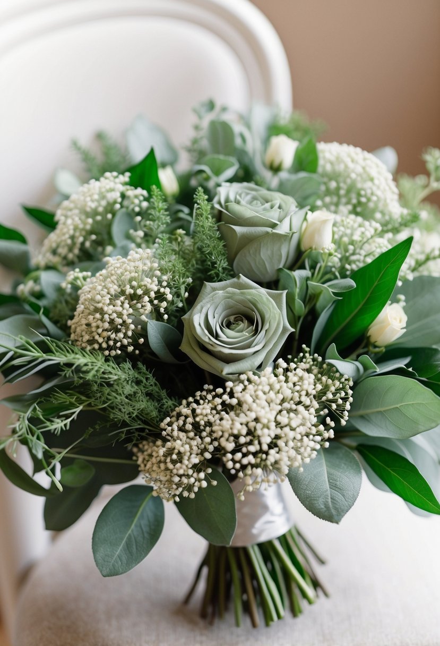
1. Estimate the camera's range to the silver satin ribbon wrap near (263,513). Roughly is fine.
Approx. 55 centimeters
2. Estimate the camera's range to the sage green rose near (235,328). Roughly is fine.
Approx. 46 centimeters
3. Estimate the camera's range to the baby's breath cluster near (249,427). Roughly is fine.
Approx. 45 centimeters
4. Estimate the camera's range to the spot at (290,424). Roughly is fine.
Approx. 45 centimeters
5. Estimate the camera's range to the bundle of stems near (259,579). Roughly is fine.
Approx. 56 centimeters
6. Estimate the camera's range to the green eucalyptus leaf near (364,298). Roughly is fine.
Approx. 50 centimeters
